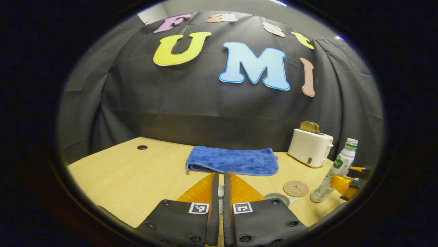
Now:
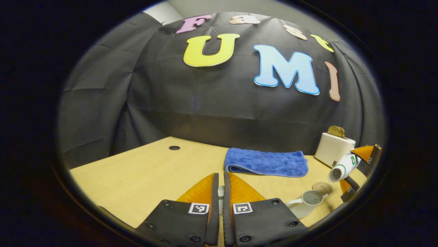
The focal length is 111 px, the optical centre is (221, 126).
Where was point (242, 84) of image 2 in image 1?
[208, 81]
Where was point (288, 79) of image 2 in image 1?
[255, 74]
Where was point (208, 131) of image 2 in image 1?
[174, 130]
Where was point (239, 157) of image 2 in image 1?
[202, 156]
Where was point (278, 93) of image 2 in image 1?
[244, 90]
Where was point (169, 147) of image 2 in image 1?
[138, 147]
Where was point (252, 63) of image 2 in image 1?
[220, 60]
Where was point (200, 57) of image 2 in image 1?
[168, 56]
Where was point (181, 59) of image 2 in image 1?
[151, 59]
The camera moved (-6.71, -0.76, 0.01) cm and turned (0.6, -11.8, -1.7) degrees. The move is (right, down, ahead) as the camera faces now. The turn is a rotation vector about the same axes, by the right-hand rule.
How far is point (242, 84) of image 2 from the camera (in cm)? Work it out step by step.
Match in image 1: (208, 81)
Lens distortion: too large to triangulate
Estimated depth ≈ 55.8 cm
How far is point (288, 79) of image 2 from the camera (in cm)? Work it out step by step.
Match in image 1: (255, 74)
Lens distortion: too large to triangulate
Estimated depth ≈ 48.3 cm
